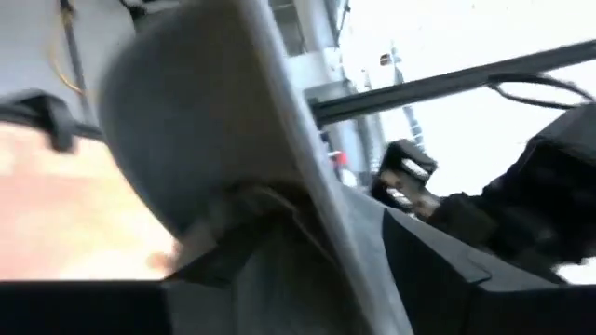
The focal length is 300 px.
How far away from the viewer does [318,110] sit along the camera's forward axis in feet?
1.80

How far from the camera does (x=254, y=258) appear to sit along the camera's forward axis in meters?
0.07

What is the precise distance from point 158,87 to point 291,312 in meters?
0.08

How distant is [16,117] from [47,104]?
3.8 centimetres

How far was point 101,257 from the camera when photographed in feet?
1.09

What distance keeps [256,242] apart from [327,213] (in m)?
0.02

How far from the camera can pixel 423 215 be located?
0.22m

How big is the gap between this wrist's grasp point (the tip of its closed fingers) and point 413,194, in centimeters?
13.4

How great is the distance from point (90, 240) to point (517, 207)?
38.9cm

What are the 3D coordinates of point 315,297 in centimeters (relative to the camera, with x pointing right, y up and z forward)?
(0.5, -4.1, 9.6)

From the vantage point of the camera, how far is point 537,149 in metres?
0.17

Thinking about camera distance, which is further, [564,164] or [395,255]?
[564,164]

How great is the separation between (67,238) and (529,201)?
38.6 centimetres

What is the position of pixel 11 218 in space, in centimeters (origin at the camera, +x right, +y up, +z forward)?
(-23.5, -4.0, 24.3)

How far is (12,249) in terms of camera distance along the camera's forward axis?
237mm

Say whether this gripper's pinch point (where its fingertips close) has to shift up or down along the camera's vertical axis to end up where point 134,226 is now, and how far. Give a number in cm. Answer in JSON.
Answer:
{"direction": "down", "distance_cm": 6.0}

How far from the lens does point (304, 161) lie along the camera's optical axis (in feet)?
0.26

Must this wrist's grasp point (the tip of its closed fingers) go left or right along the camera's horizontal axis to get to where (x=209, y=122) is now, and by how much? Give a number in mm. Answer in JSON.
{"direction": "left", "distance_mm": 41}

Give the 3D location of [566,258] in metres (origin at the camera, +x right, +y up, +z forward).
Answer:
(0.152, -0.051, 0.169)

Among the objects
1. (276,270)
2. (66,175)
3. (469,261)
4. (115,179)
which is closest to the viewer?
(469,261)

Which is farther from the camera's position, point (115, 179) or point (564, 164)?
point (115, 179)

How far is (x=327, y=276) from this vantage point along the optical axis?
0.10 m

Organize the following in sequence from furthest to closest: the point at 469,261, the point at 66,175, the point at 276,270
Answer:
the point at 66,175 → the point at 276,270 → the point at 469,261

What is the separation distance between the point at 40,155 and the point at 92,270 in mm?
127

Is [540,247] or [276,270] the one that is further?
[540,247]

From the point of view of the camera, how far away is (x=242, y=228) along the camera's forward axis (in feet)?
0.28

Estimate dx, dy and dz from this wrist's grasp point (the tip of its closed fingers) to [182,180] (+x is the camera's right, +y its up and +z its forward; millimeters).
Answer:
(-55, 14, 5)
